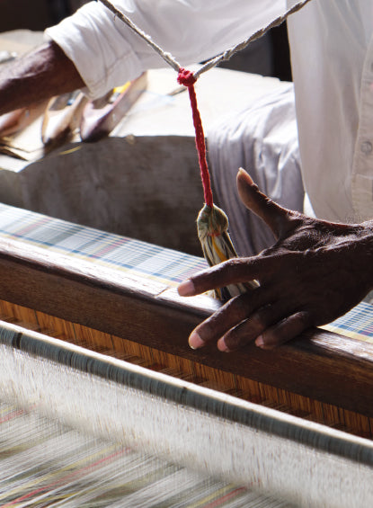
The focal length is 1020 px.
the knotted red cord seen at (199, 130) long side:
11.1 cm
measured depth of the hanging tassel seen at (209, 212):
81.7 cm
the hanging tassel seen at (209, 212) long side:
18.8 cm
